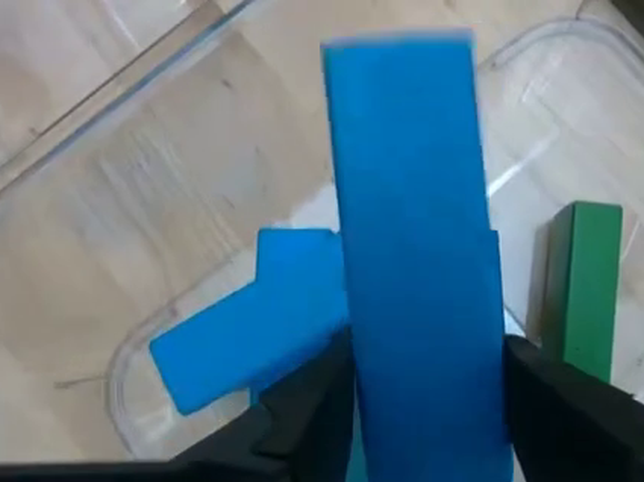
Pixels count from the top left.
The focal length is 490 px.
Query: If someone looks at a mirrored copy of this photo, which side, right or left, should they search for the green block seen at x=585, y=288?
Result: left
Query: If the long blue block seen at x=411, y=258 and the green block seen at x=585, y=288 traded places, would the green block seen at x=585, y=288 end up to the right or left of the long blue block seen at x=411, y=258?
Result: left
